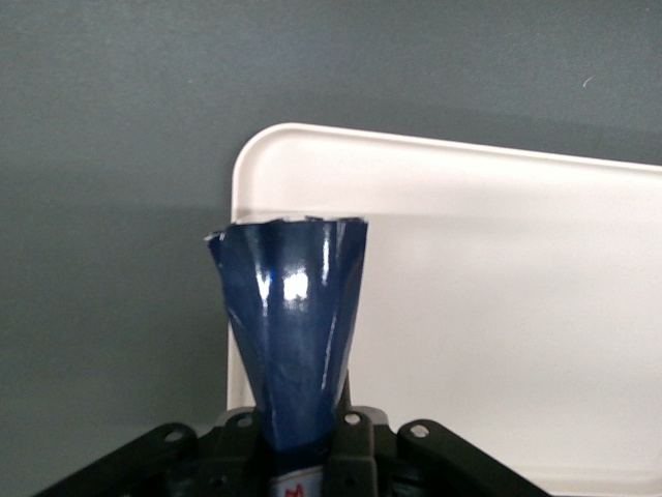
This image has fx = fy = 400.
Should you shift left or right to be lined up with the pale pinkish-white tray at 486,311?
Right
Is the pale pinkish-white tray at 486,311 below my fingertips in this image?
No
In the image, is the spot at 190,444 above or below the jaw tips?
Below
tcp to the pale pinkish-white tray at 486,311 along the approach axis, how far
8.7 cm
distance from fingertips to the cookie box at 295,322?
6.5 cm
